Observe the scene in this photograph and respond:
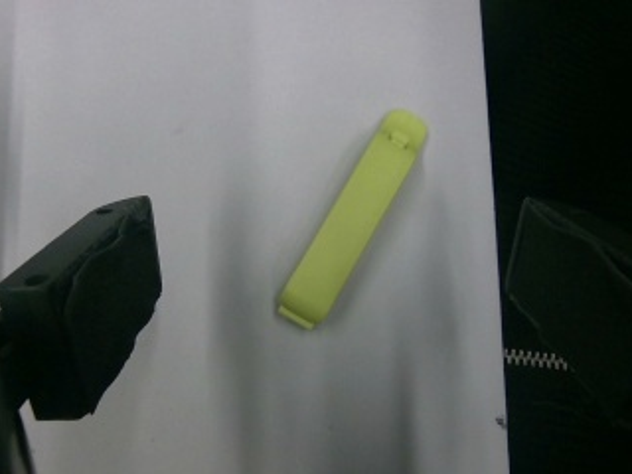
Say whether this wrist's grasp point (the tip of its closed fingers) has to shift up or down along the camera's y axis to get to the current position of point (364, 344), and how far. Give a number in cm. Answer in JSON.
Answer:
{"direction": "down", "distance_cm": 3.5}

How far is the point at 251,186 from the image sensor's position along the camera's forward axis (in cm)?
12.4

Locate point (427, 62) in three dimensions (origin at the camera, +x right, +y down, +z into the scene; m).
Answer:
(0.034, -0.053, 0.131)

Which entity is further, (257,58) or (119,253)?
(257,58)

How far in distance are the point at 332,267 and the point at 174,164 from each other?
55 mm

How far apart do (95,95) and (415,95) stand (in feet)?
0.312

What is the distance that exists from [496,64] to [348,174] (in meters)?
0.058

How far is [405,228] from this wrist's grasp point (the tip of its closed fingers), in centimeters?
3.0

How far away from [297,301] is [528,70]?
3.94 inches

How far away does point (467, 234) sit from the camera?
0.412ft

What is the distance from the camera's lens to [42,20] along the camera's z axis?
12.6 centimetres

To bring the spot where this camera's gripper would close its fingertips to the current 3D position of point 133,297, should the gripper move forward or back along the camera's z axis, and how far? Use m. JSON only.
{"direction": "back", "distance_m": 0.025}

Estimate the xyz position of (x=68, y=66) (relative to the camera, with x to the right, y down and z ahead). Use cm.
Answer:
(-7.4, -5.1, 12.5)

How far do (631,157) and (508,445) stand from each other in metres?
0.093

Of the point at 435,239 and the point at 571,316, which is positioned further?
the point at 435,239

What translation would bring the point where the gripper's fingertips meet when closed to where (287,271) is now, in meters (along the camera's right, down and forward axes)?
(-0.010, 0.014, 0.014)

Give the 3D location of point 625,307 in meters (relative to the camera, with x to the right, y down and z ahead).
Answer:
(0.050, 0.011, 0.071)

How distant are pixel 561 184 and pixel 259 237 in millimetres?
92

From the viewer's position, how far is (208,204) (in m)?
0.123

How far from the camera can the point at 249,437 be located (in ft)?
0.383

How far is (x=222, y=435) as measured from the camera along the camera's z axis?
11.6cm

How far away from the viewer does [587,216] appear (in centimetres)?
8.8

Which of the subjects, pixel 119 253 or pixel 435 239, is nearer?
pixel 119 253

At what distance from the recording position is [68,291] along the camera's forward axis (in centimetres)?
6.4

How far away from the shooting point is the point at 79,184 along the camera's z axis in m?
0.122
